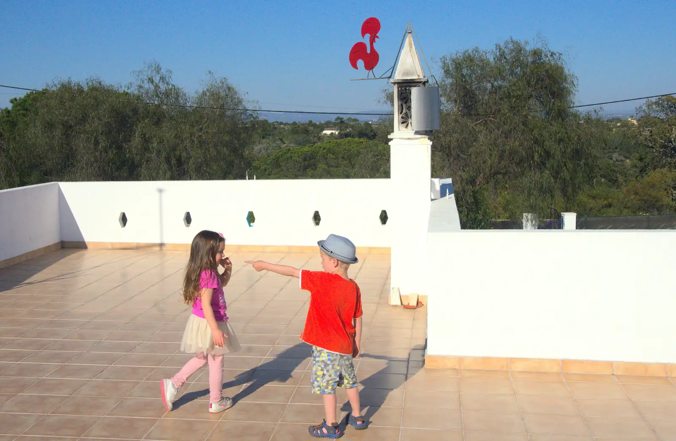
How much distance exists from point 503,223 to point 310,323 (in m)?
16.1

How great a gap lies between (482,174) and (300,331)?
15.5 metres

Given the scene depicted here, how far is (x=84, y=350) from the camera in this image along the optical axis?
525 cm

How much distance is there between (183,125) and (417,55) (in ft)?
58.8

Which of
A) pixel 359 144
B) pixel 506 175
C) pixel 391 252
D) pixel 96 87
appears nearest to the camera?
pixel 391 252

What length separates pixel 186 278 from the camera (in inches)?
149

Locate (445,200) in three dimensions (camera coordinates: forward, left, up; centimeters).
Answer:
(710, -120, 23)

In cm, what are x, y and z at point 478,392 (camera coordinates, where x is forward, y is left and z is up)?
(420, -93, -114)

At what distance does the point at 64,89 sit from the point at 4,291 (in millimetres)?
17939

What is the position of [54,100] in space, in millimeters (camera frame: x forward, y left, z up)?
(22875, 10219, 4313)

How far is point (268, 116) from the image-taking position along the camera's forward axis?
26.8 m

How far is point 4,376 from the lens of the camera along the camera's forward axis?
4.61m

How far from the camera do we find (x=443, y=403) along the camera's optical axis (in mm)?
4047

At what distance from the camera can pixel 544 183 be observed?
63.1ft

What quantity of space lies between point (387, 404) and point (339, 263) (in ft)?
3.90

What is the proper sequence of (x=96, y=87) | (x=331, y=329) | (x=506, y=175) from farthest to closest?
(x=96, y=87), (x=506, y=175), (x=331, y=329)

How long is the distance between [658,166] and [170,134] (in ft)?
66.0

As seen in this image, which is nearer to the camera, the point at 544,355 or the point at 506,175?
the point at 544,355

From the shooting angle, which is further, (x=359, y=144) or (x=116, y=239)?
(x=359, y=144)

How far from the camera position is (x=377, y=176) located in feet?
80.8

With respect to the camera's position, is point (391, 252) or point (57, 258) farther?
point (57, 258)

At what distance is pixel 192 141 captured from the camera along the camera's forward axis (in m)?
23.3

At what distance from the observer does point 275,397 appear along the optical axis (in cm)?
420
